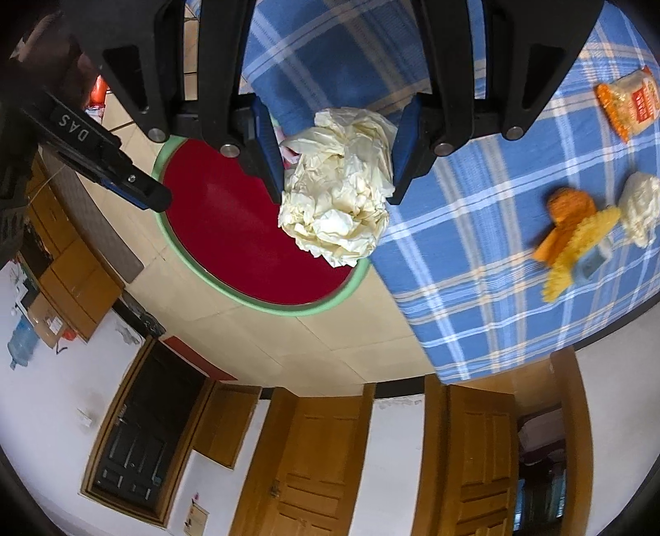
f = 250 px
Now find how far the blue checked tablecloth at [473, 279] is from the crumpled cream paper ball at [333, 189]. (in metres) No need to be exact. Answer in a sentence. My estimate is 0.16 metres.
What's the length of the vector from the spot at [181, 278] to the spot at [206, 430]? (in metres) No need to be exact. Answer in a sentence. The distance is about 1.83 metres.
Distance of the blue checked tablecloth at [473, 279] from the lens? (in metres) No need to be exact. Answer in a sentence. I'd estimate 0.20 metres.
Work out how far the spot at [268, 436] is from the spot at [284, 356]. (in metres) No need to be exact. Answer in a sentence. It comes to 0.86 metres.
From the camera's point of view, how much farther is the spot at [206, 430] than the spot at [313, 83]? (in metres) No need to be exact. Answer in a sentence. The spot at [206, 430] is 1.83 metres farther back.
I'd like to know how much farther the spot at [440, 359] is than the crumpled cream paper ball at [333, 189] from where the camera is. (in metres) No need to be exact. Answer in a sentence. It's 0.18 metres deeper.
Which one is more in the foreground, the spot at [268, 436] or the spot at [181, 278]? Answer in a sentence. That's the spot at [181, 278].
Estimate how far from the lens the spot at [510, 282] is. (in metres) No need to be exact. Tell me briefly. Estimated at 0.19 metres.
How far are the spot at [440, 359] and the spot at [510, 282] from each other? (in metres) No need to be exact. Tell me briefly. About 0.14 metres, straight-line.
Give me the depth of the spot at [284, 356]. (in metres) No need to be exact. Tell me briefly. Roughly 1.58 metres from the viewpoint.
